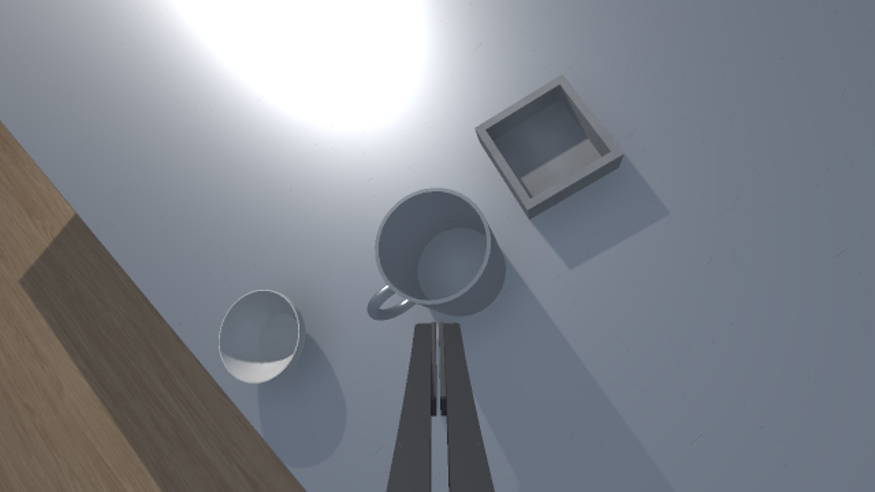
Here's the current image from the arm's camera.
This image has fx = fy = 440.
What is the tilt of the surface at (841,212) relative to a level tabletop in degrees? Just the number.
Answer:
0
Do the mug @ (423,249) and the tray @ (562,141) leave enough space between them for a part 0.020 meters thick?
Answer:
Yes
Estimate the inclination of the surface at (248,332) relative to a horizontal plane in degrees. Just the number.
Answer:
48
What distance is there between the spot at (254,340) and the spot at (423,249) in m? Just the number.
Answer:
0.202
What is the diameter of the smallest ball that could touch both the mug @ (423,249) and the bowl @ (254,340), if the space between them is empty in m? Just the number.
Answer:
0.083
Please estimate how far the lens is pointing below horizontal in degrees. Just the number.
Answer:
70
